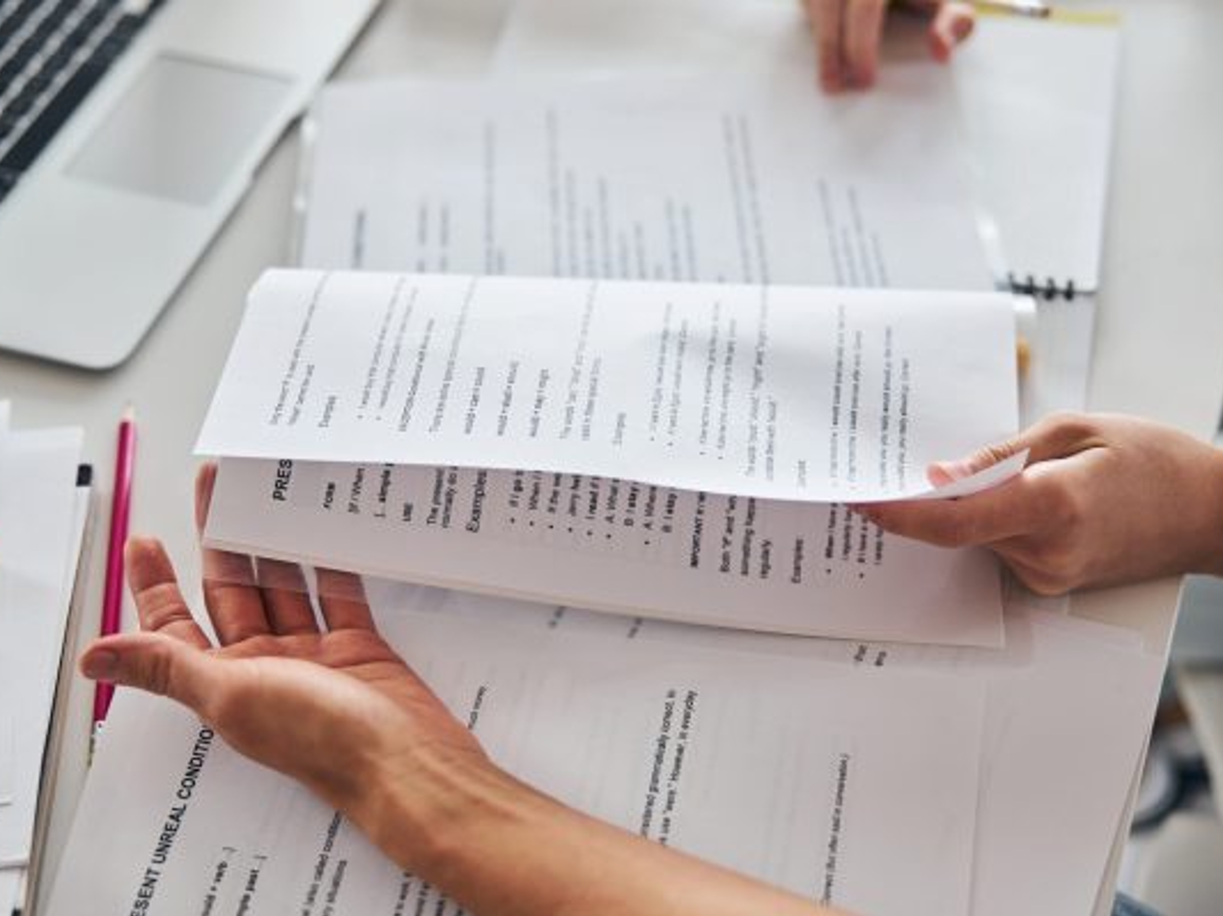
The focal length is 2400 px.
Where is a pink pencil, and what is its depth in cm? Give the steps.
Location: (118, 547)
Edge pixels: (97, 726), (129, 407)
Size in pixels = √((129 - 97)² + (726 - 407)²) = 321 px
Real size ≈ 11.3 cm
Depth = focal length · real size / size in pixels = 2400 · 11.3 / 321 = 84.5 cm
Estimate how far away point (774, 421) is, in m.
0.809
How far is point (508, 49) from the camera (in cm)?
102.6
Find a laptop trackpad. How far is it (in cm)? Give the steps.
Location: (182, 129)
Edge pixels: (69, 173), (290, 83)
Size in pixels = √((290 - 69)² + (173 - 83)²) = 239 px
Real size ≈ 9.8 cm
Depth = focal length · real size / size in pixels = 2400 · 9.8 / 239 = 98.4 cm
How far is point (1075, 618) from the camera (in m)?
0.802
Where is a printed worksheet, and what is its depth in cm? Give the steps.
Location: (625, 382)
Edge pixels: (226, 375), (1017, 396)
Size in pixels = √((1017 - 226)² + (396 - 375)²) = 791 px
Real size ≈ 27.1 cm
Depth = focal length · real size / size in pixels = 2400 · 27.1 / 791 = 82.2 cm
